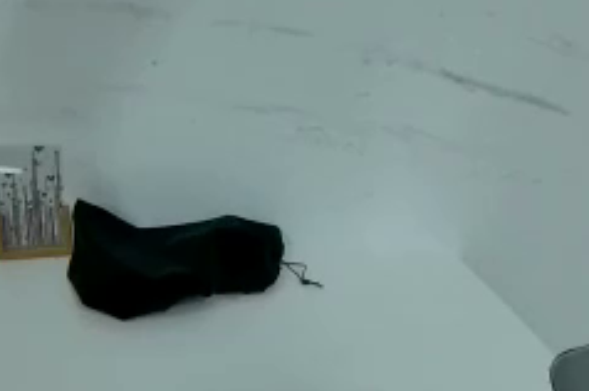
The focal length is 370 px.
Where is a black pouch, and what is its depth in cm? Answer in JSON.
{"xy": [169, 258], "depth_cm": 43.7}
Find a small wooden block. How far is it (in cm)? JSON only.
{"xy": [25, 238], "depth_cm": 42.9}
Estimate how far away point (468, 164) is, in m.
0.61
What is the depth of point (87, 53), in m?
0.44
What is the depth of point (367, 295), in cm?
51.4
